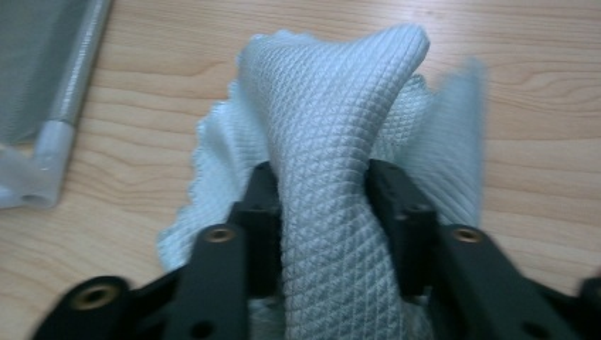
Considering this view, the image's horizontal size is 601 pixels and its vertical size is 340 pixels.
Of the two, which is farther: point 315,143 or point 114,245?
point 114,245

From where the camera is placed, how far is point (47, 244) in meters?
0.11

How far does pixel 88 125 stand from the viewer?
5.46 inches

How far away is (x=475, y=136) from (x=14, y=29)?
9.71 inches

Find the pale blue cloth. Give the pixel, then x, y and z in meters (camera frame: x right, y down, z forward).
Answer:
(340, 128), at (0.011, -0.011, 0.083)

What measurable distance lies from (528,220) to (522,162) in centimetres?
2.5

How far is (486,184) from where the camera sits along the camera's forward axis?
11.5cm

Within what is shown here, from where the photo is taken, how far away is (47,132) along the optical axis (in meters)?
0.13

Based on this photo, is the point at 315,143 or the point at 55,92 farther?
the point at 55,92

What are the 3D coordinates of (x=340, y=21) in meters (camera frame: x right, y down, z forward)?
(0.023, -0.082, 0.170)

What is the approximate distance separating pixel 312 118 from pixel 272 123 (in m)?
0.01

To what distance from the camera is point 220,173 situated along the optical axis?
10.2 cm

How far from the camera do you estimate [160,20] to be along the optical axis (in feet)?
0.58

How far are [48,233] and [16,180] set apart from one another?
0.073ft

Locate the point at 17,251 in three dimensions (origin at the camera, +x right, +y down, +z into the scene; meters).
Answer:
(-0.101, 0.029, 0.110)

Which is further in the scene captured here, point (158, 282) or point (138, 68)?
point (138, 68)

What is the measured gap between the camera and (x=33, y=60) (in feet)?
0.54

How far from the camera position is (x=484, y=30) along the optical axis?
0.16 m
